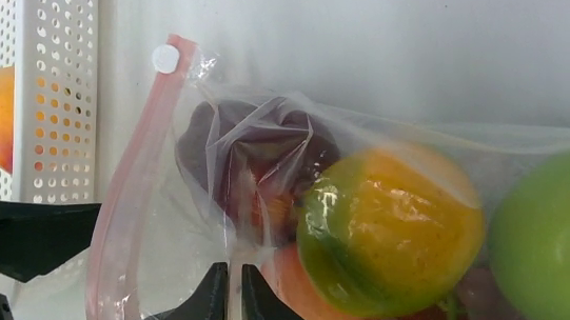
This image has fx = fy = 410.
Q: To get the green apple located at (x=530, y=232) farther from the gripper, should someone slide it right or left in the camera image?
A: Right.
Q: If you guide a person sharing the camera's view toward the green apple by clock directions, with 12 straight ahead, is it closer to 3 o'clock or 9 o'clock?
A: 3 o'clock.
